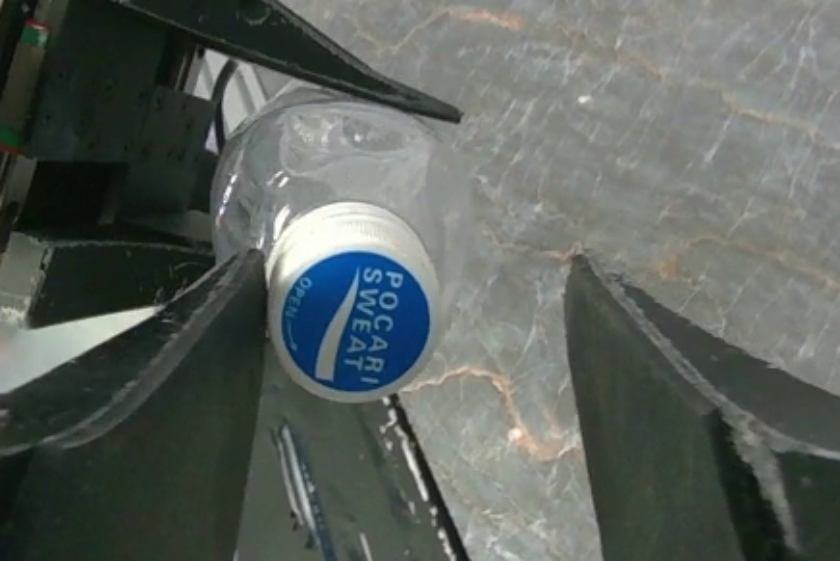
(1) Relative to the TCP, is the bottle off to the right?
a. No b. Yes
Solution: a
